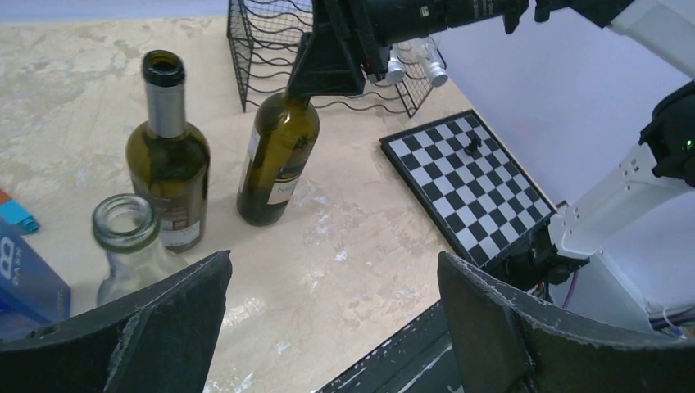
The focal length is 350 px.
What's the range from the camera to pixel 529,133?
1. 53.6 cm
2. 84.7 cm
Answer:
2. 84.7 cm
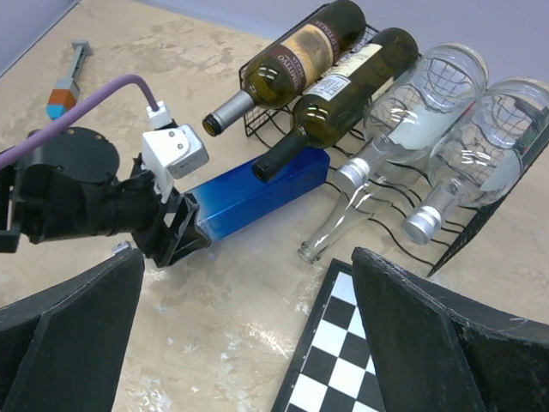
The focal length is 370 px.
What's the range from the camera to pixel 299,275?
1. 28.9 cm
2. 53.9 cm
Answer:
2. 53.9 cm
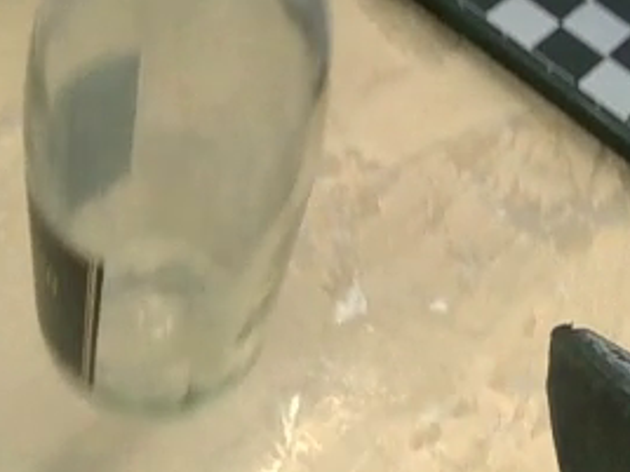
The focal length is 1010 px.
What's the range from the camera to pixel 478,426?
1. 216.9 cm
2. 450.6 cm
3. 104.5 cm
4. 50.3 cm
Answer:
4. 50.3 cm
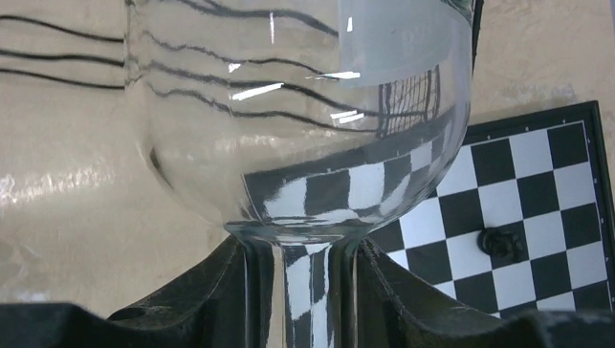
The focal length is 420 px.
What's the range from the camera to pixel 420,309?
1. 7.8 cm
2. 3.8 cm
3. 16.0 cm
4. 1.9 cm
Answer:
1. 7.8 cm
